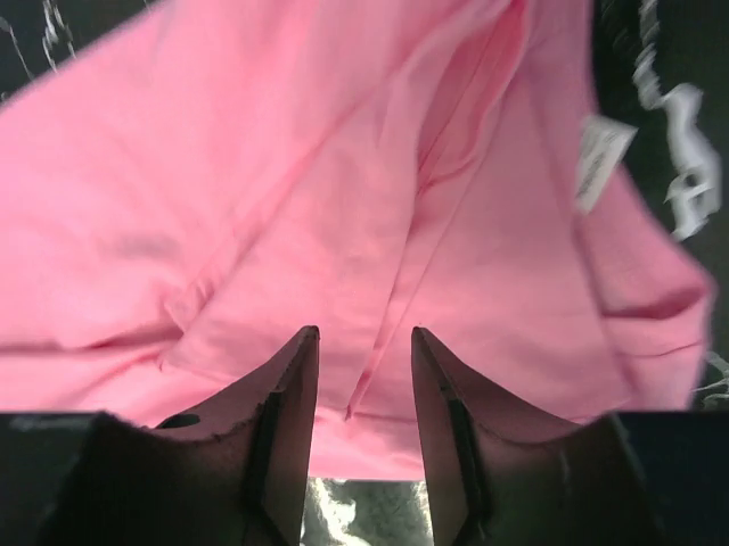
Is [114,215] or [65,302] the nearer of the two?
[114,215]

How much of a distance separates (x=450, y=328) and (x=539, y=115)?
0.296 feet

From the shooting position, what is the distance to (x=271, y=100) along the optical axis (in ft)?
0.590

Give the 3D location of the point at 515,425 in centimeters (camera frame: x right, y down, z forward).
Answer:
(2.3, 2.3, 6.9)

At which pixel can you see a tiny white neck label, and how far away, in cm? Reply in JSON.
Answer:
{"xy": [598, 159], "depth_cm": 15.8}

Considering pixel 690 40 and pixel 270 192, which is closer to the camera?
pixel 690 40

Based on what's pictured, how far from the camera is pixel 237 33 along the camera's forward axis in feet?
0.570

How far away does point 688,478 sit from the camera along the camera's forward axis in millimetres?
31

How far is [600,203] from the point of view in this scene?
6.39 inches

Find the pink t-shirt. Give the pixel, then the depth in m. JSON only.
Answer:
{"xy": [285, 171], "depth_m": 0.188}

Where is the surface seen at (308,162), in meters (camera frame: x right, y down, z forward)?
(-0.025, -0.048, 0.184)

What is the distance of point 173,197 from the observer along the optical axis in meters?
0.209

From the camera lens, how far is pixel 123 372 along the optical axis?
0.850 feet

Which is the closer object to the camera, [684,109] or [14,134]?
[684,109]

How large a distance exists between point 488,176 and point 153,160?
0.495 ft

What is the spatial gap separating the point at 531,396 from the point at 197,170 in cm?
17.9

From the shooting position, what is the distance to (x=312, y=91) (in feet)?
0.569

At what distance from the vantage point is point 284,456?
0.088 meters

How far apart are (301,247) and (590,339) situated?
0.125 metres
